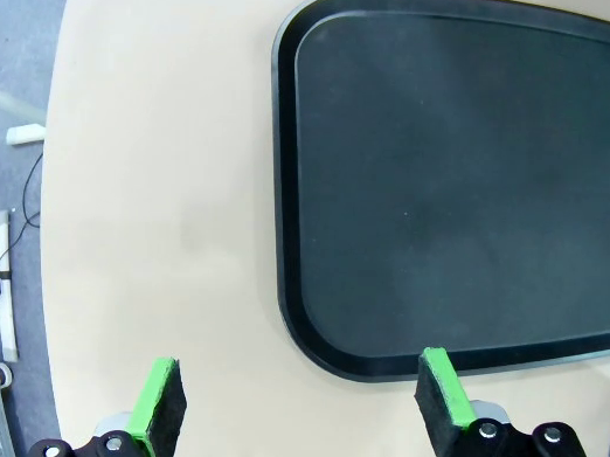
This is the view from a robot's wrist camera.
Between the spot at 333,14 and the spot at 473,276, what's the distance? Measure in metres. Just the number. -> 0.206
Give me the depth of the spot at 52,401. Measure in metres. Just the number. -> 1.092
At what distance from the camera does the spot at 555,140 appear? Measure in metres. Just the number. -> 0.266
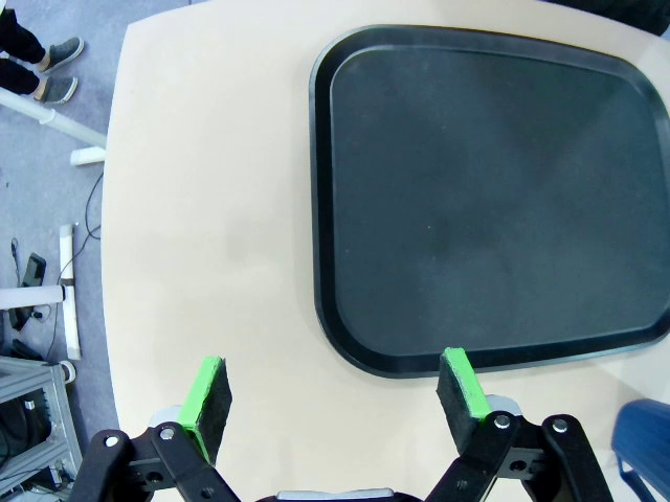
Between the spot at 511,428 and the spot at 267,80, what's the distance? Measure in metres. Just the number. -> 0.285
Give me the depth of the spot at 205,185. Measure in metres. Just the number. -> 0.277
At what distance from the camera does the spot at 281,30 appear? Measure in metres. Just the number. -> 0.277
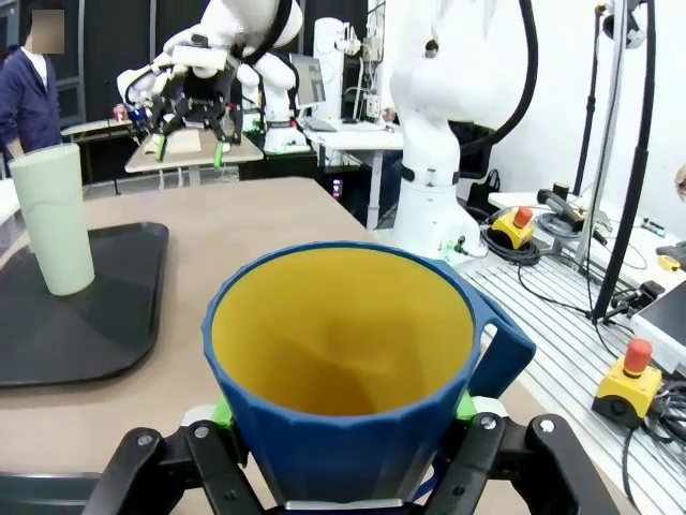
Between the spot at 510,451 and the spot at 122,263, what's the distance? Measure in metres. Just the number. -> 0.477
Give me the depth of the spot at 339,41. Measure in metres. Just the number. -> 2.727
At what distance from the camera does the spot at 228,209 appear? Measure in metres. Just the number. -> 0.627
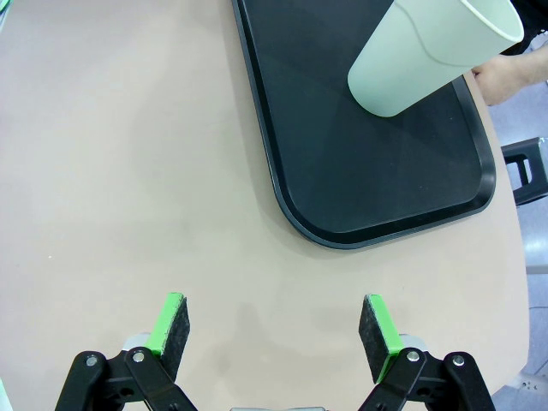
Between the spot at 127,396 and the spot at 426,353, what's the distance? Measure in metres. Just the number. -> 0.100
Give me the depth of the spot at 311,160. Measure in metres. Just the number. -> 0.261
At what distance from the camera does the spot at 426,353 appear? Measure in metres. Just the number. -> 0.087
